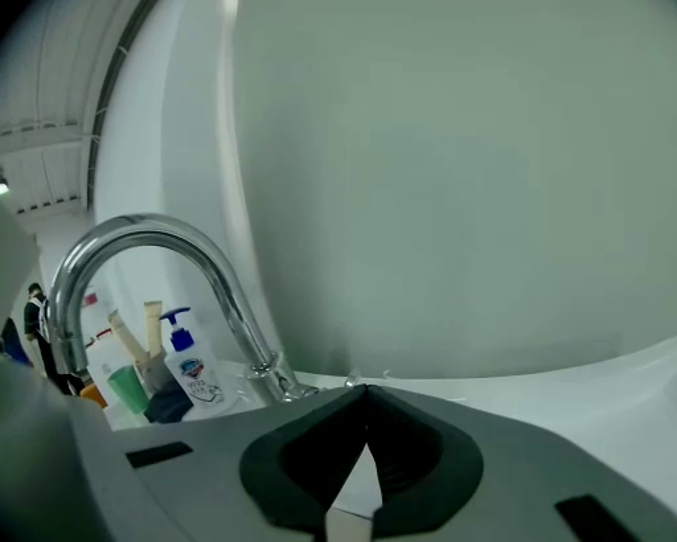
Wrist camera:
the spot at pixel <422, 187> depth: 0.263 m.
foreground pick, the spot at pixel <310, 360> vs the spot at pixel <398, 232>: The spot at pixel <398, 232>.
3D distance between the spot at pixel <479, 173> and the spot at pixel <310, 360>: 0.499 m.
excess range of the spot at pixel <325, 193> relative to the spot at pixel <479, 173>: 0.118 m.
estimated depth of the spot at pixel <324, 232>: 0.356 m.
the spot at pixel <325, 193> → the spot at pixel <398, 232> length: 0.142 m.
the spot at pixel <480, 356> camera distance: 0.265 m.
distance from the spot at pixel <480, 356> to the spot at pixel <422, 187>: 0.292 m.
